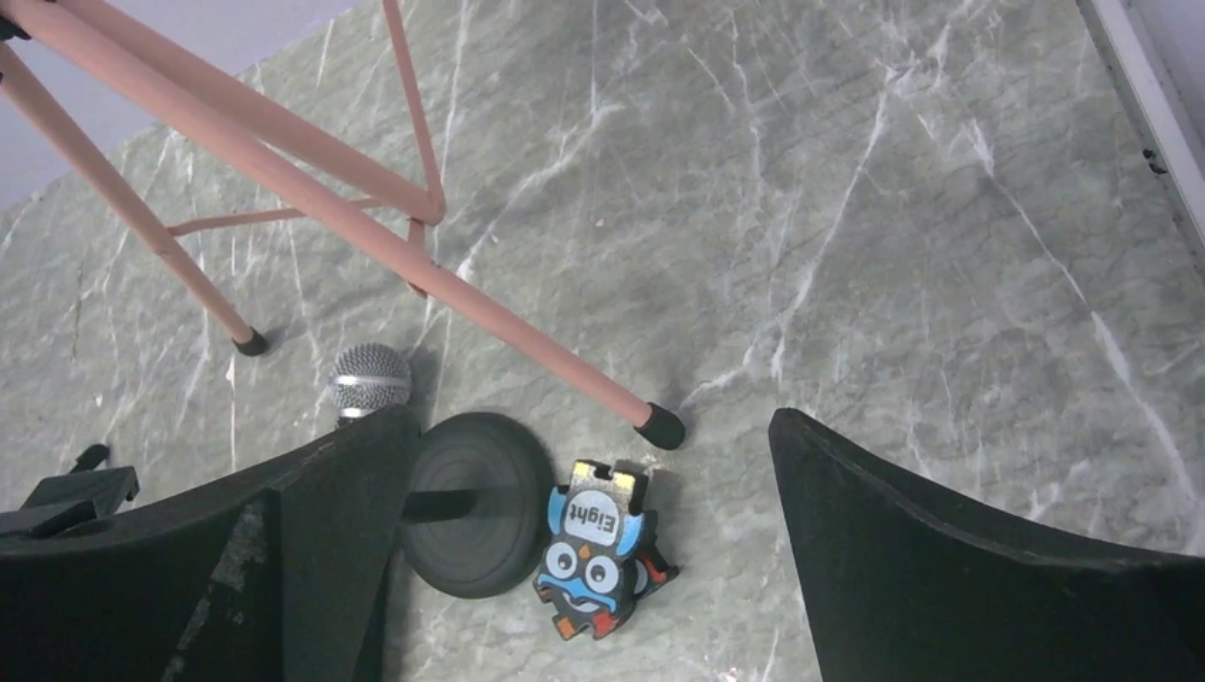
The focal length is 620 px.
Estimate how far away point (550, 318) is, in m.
0.39
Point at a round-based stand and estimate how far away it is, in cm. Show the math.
Position in the image: (479, 486)
Opposite edges: (465, 596), (488, 413)
Span in pixels = sqrt((488 - 465)**2 + (596 - 413)**2) = 184 px
Actual span ~ 10.7 cm
Depth = focal length * actual span / span in pixels = 620 * 10.7 / 184 = 36.1 cm
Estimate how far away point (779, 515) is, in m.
0.31
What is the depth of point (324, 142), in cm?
30.8
